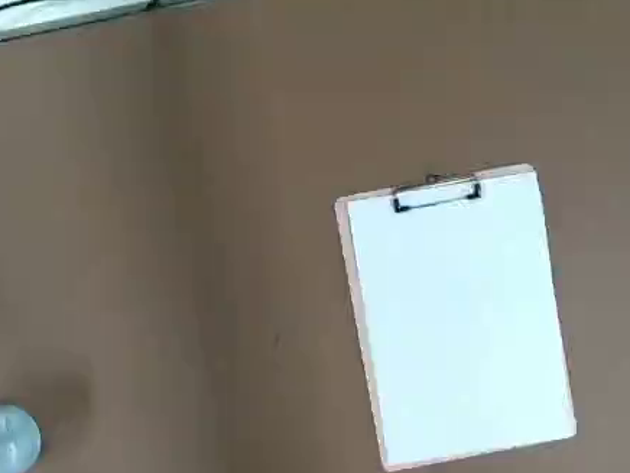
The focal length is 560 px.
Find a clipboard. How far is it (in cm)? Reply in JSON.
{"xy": [444, 250], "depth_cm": 61.8}
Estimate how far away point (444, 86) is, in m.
0.614
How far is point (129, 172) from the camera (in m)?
0.617
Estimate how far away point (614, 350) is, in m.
0.625
